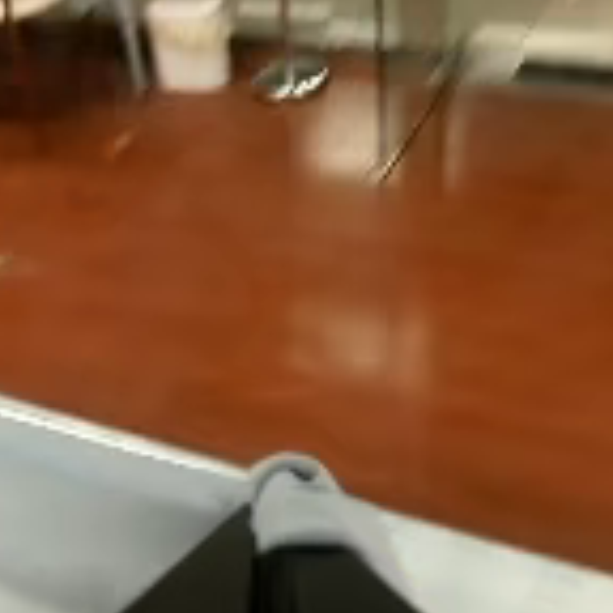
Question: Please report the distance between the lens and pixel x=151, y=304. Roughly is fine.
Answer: 182 centimetres

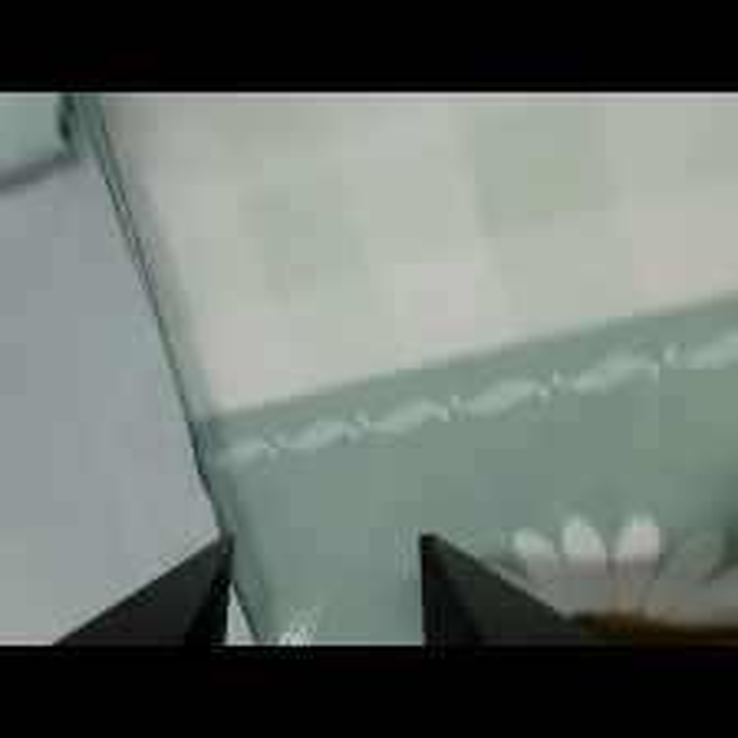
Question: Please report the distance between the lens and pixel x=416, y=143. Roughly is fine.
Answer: 26 centimetres

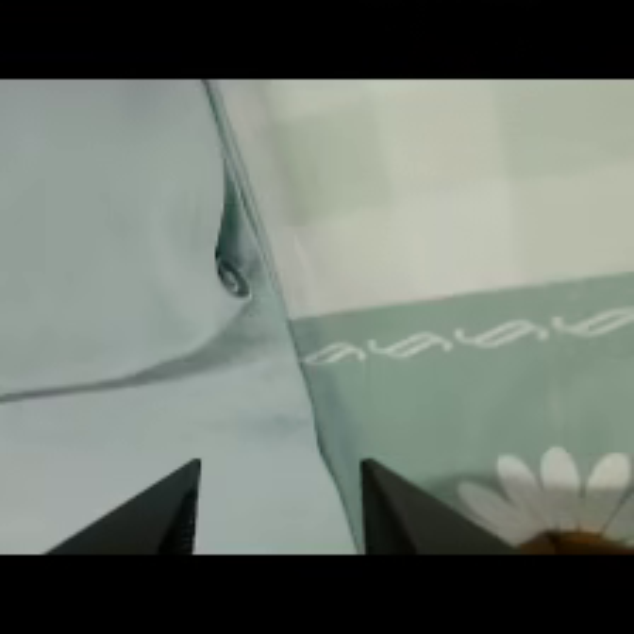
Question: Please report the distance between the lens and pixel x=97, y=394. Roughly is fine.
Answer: 34 centimetres

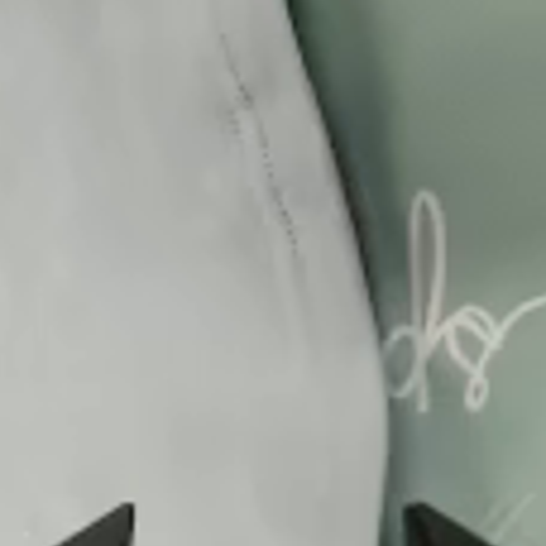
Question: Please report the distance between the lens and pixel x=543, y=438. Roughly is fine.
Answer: 23 centimetres

